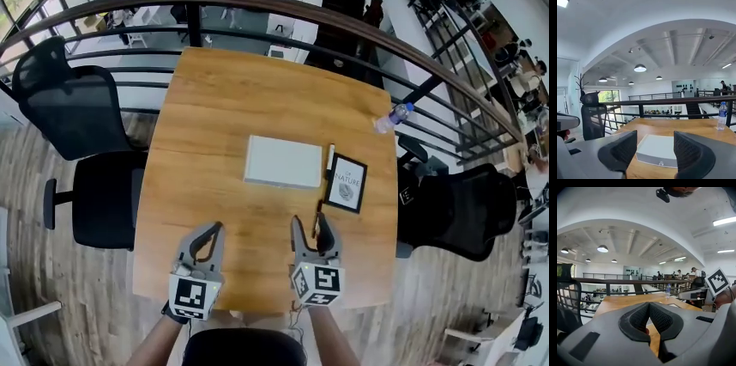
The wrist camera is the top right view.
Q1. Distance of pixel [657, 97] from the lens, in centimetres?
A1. 659.1 cm.

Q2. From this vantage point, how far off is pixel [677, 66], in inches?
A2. 221.7 in.

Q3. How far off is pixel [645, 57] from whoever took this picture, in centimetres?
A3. 462.0 cm.

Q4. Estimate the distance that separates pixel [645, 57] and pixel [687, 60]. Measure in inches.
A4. 132.2 in.

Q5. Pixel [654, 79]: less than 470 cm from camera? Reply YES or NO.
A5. NO.

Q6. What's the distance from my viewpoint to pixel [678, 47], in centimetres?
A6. 358.5 cm.

